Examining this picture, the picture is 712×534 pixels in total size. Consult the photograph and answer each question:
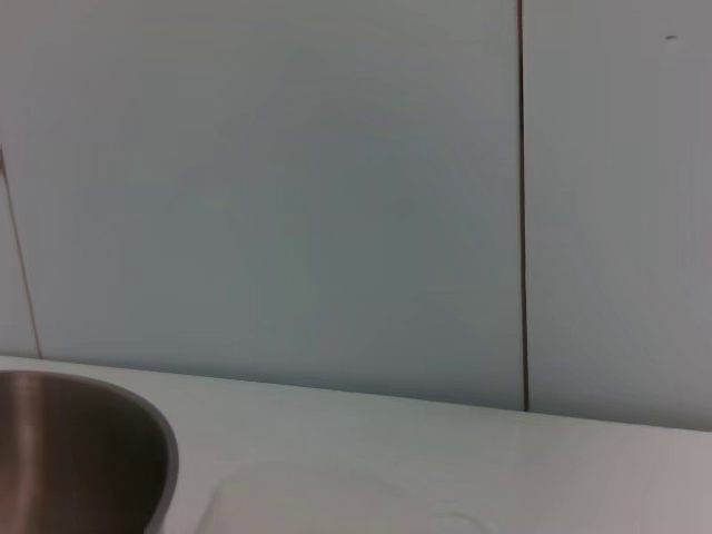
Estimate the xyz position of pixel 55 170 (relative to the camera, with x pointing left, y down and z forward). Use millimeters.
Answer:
(234, -74, 516)

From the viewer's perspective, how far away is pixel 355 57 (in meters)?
0.40

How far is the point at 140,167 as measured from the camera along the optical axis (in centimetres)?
48.3

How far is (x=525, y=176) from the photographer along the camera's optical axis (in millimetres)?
381

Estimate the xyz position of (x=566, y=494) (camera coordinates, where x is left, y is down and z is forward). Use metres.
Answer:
(-0.099, 0.110, 0.332)

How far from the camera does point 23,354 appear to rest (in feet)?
1.91

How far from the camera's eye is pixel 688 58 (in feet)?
1.10

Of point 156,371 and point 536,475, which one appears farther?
point 156,371

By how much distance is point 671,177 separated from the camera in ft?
1.16

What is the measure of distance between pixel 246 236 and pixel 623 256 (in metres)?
0.24

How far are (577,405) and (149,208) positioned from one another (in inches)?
12.63

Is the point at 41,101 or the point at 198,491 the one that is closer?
the point at 198,491

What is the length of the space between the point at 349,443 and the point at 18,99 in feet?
1.18

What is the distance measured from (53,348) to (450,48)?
40.7 centimetres

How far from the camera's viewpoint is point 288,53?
0.41 metres

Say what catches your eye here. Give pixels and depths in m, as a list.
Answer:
- bowl [79,445]: 0.253 m

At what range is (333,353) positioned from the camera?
1.516 feet

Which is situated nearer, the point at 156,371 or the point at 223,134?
the point at 223,134
